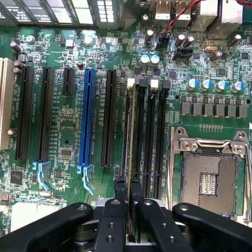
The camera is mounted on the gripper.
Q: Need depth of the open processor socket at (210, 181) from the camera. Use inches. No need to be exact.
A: Approximately 8 inches.
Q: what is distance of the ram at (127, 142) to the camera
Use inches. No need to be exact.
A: 8 inches.
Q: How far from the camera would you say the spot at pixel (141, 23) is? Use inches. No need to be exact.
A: I'd say 8 inches.
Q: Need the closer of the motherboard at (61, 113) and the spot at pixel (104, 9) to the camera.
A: Should be the spot at pixel (104, 9).
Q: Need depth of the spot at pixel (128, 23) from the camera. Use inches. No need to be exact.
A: About 8 inches.
